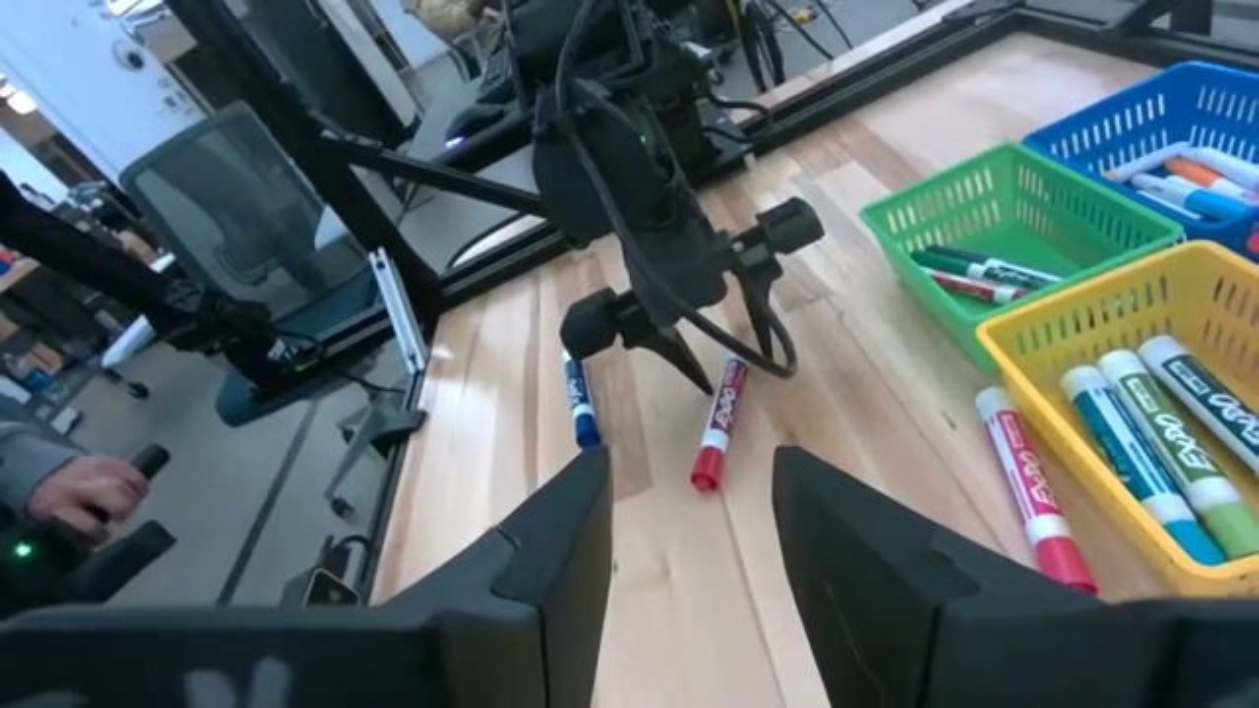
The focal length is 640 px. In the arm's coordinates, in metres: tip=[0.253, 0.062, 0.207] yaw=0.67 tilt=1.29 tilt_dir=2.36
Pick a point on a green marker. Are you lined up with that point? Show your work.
Green marker: at (1208, 490)
Going straight down, the gripper lands: below the picture
Gap right in the picture: about 0.159 m
Gap up in the picture: about 0.096 m
Picture right, in the arm's axes = (cos(yaw), sin(yaw)) = (cos(0.67), sin(0.67)) = (0.784, 0.621)
Picture up, in the arm's axes = (-sin(yaw), cos(yaw)) = (-0.621, 0.784)
Move = gap right * picture right + gap up * picture up = 0.159 * (0.784, 0.621) + 0.096 * (-0.621, 0.784) = (0.065, 0.174) m
Goal = tip + move = (0.253, 0.062) + (0.065, 0.174) = (0.318, 0.236) m
Distance to move = sqrt(0.065^2 + 0.174^2) = 0.186 m
Lined up (within 0.02 m)? 0.186 >= 0.02, so no
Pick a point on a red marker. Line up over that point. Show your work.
Red marker: at (711, 461)
Going straight down, the gripper lands: below the picture
Gap right in the picture: about -0.049 m
Gap up in the picture: about 0.199 m
Picture right, in the arm's axes = (cos(yaw), sin(yaw)) = (cos(0.67), sin(0.67)) = (0.784, 0.621)
Picture up, in the arm's axes = (-sin(yaw), cos(yaw)) = (-0.621, 0.784)
Move = gap right * picture right + gap up * picture up = -0.049 * (0.784, 0.621) + 0.199 * (-0.621, 0.784) = (-0.162, 0.126) m
Goal = tip + move = (0.253, 0.062) + (-0.162, 0.126) = (0.091, 0.188) m
Distance to move = sqrt((-0.162)^2 + 0.126^2) = 0.205 m
Already lined up (within 0.02 m)? 0.205 >= 0.02, so no
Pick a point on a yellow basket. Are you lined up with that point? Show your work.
Yellow basket: at (1183, 294)
Going straight down, the gripper lands: below the picture
Gap right in the picture: about 0.206 m
Gap up in the picture: about 0.191 m
Picture right, in the arm's axes = (cos(yaw), sin(yaw)) = (cos(0.67), sin(0.67)) = (0.784, 0.621)
Picture up, in the arm's axes = (-sin(yaw), cos(yaw)) = (-0.621, 0.784)
Move = gap right * picture right + gap up * picture up = 0.206 * (0.784, 0.621) + 0.191 * (-0.621, 0.784) = (0.043, 0.278) m
Goal = tip + move = (0.253, 0.062) + (0.043, 0.278) = (0.296, 0.340) m
Distance to move = sqrt(0.043^2 + 0.278^2) = 0.281 m
Lined up (within 0.02 m)? 0.281 >= 0.02, so no
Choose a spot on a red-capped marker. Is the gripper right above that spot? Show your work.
Red-capped marker: at (1059, 559)
Going straight down, the gripper lands: below the picture
Gap right in the picture: about 0.098 m
Gap up in the picture: about 0.086 m
Picture right, in the arm's axes = (cos(yaw), sin(yaw)) = (cos(0.67), sin(0.67)) = (0.784, 0.621)
Picture up, in the arm's axes = (-sin(yaw), cos(yaw)) = (-0.621, 0.784)
Move = gap right * picture right + gap up * picture up = 0.098 * (0.784, 0.621) + 0.086 * (-0.621, 0.784) = (0.023, 0.128) m
Goal = tip + move = (0.253, 0.062) + (0.023, 0.128) = (0.276, 0.190) m
Distance to move = sqrt(0.023^2 + 0.128^2) = 0.130 m
Lined up (within 0.02 m)? 0.130 >= 0.02, so no
